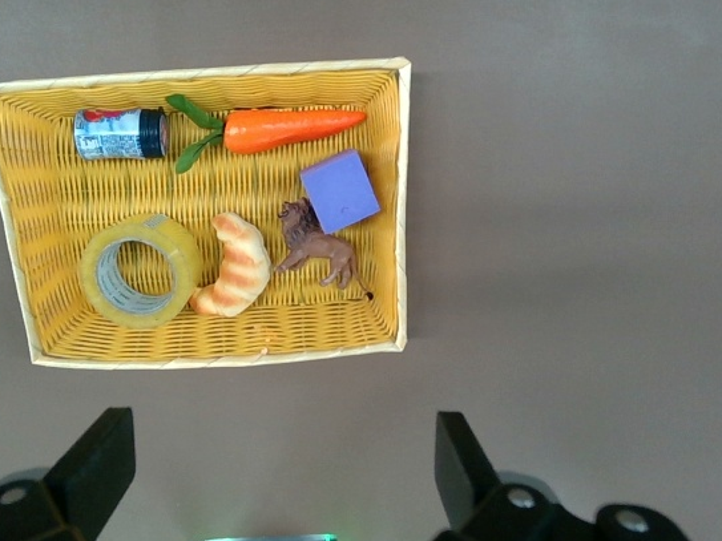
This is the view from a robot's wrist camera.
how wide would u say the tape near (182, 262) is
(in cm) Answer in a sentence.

I'd say 11.2 cm.

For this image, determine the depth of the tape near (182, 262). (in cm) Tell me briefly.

Approximately 51.1 cm.

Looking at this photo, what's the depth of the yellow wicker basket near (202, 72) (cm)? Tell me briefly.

Somewhere near 45.7 cm.

